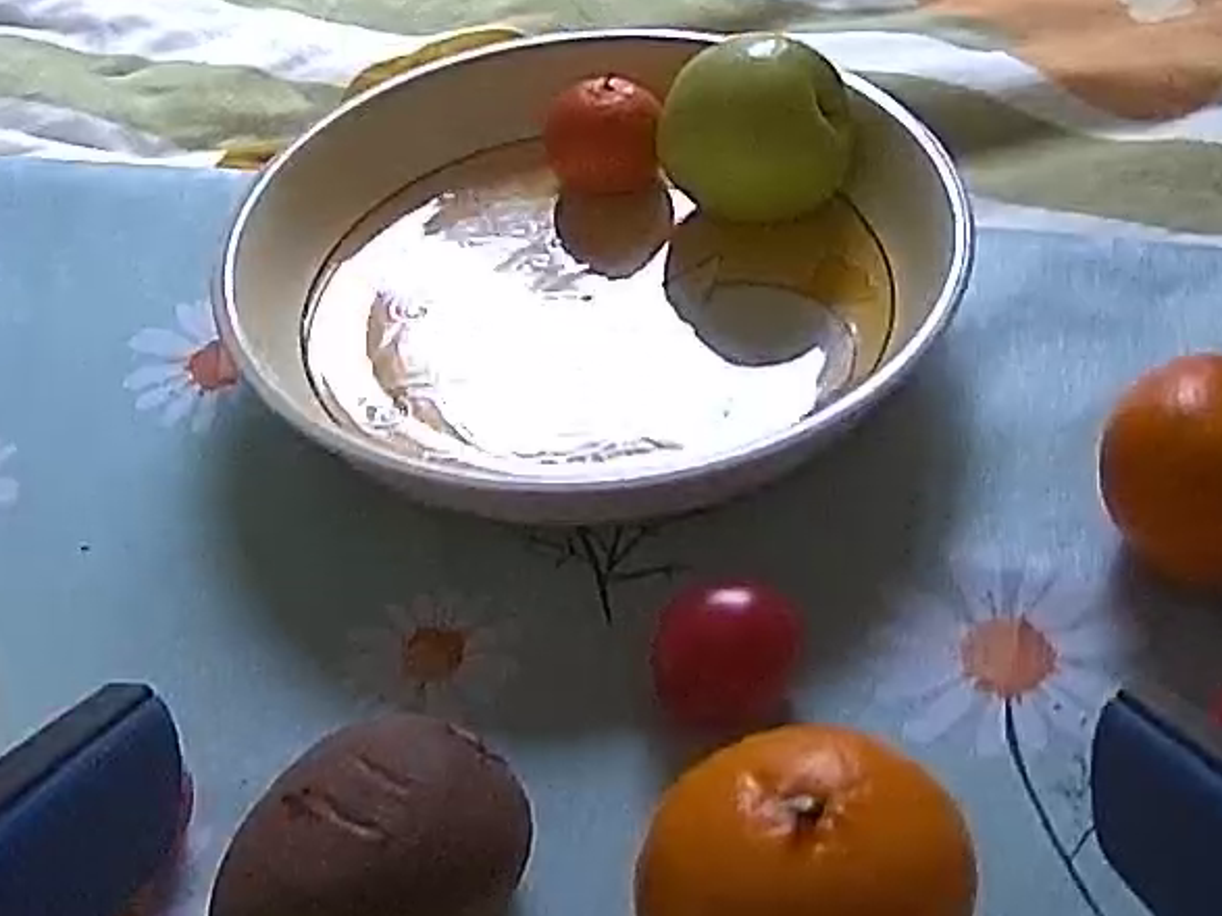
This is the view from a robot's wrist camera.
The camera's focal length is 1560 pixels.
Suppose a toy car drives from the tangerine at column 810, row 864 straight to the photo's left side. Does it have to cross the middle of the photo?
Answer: yes
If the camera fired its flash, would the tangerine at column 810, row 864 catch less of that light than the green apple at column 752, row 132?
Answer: no
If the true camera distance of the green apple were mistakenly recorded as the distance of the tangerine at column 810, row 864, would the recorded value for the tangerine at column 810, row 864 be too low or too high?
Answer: too high
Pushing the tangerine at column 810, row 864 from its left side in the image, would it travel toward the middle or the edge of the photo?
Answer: the edge
